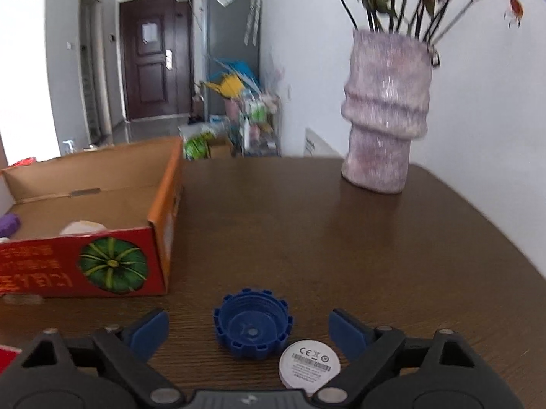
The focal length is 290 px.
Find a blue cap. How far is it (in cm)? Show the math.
Location: (254, 323)
Endpoints: (214, 320), (291, 327)
Apparent span = √((291 - 214)² + (327 - 320)²) = 77 px
True span ≈ 5.2 cm
Depth = focal length × true span / apparent span = 290 × 5.2 / 77 = 19.6 cm
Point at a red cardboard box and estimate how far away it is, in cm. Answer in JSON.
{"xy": [126, 189], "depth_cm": 38.8}
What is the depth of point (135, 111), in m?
3.978
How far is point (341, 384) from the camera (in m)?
0.060
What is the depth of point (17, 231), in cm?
30.3
